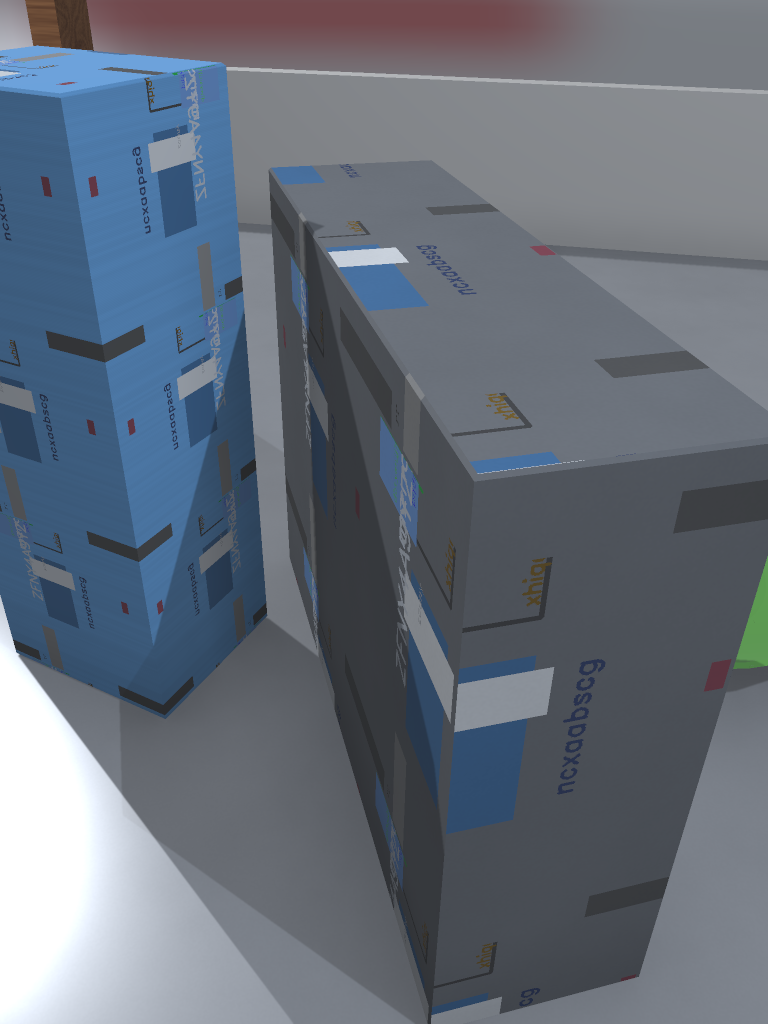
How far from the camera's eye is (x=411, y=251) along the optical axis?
23.2cm

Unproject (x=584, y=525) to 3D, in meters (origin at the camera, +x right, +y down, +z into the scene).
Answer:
(0.033, 0.002, 0.150)

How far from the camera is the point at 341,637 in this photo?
286 mm

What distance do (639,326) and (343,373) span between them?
74 mm

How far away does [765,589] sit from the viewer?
14.94 inches

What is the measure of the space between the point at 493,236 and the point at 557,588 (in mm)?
124

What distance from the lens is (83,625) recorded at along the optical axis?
1.028ft

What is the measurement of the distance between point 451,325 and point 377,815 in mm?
149

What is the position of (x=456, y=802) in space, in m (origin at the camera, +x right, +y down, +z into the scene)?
(0.015, 0.058, 0.182)

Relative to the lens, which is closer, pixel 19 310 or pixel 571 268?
pixel 571 268

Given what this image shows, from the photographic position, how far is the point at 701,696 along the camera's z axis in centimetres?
18.3

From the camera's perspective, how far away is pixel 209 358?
0.28 meters

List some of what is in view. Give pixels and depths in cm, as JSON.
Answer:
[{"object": "box", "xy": [506, 572], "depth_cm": 15.1}]

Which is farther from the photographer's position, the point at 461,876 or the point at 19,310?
the point at 19,310

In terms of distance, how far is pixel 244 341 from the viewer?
29.9cm

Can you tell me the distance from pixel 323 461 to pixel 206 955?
0.14 metres

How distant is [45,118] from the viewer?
8.36 inches

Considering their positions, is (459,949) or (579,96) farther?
(579,96)
